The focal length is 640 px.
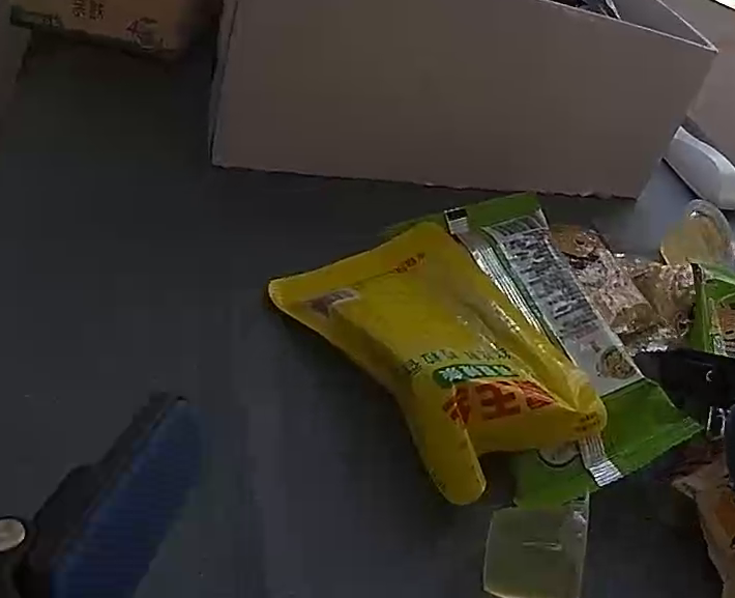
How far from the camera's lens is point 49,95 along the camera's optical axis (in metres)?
0.325

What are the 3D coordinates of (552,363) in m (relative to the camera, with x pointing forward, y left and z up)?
(0.240, -0.071, -0.026)

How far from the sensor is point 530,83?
1.042 feet

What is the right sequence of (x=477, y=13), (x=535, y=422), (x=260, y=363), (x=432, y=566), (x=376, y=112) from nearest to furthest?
1. (x=432, y=566)
2. (x=535, y=422)
3. (x=260, y=363)
4. (x=477, y=13)
5. (x=376, y=112)

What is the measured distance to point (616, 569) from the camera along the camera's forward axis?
0.688ft

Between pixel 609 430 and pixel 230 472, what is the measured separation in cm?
13.9

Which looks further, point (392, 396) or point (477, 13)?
point (477, 13)

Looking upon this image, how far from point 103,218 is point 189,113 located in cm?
10.2

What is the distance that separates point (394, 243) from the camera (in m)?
0.292

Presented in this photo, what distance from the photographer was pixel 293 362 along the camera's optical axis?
246mm

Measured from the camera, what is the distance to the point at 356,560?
0.639ft

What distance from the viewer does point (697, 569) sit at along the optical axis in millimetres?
213

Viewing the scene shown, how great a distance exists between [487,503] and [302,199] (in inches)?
6.89

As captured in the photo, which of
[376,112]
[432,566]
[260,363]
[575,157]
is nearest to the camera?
[432,566]

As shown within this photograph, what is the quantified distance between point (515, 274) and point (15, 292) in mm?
212

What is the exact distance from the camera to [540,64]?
12.16 inches

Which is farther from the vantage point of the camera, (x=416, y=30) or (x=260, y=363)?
(x=416, y=30)

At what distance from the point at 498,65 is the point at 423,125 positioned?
0.166ft

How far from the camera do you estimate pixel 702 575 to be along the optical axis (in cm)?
21.1

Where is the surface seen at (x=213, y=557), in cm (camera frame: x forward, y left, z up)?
(18.4, 5.0, -8.1)

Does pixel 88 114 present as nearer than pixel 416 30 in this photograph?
No

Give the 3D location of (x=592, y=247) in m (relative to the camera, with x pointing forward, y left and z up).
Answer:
(0.320, -0.118, 0.026)

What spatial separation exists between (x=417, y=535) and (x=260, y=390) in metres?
0.077
